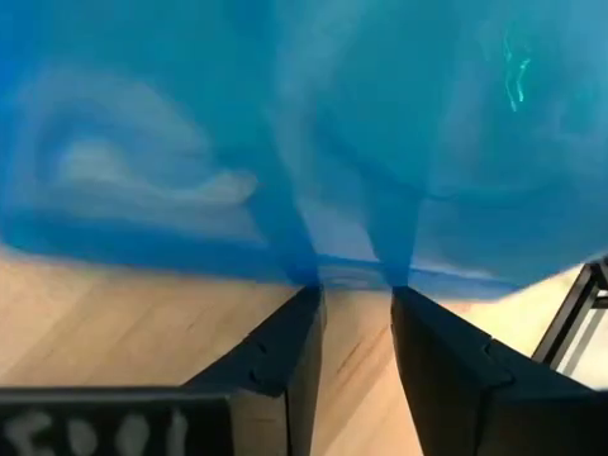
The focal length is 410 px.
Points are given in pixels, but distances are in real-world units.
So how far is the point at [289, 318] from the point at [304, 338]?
0.9 cm
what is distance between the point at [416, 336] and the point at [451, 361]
1.6 cm
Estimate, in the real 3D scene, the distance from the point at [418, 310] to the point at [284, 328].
3.0 cm
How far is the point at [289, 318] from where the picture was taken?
8.3 cm
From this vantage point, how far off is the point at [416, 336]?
8.4 cm
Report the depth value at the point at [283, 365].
6.4 cm
